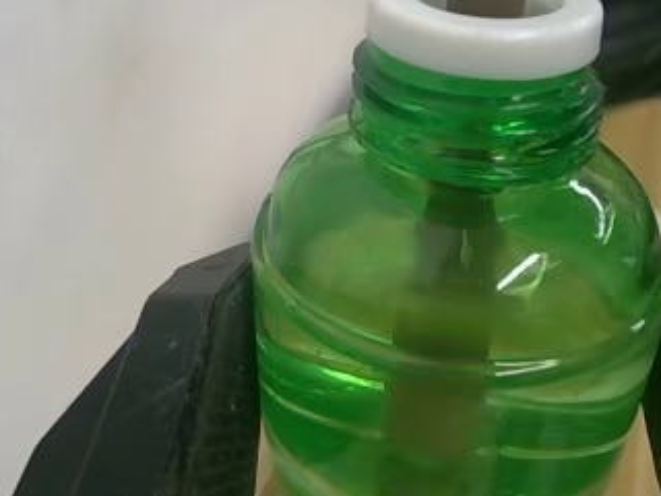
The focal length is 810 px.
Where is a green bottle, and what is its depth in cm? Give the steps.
Pixel: (459, 259)
Edges: (255, 270), (659, 244)
Size in pixels = sqrt((659 - 255)^2 + (270 - 244)^2) = 405 px
Physical size: about 4.0 cm
Depth = focal length * physical size / size in pixels = 810 * 4.0 / 405 = 8.0 cm
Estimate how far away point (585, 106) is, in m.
0.074
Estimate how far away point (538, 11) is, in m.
0.077
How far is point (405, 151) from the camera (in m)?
0.073
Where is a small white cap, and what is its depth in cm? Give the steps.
Pixel: (548, 42)
Edges: (369, 13), (600, 33)
Size in pixels = sqrt((600 - 369)^2 + (33 - 13)^2) = 232 px
Physical size: about 2.0 cm
Depth = focal length * physical size / size in pixels = 810 * 2.0 / 232 = 7.0 cm
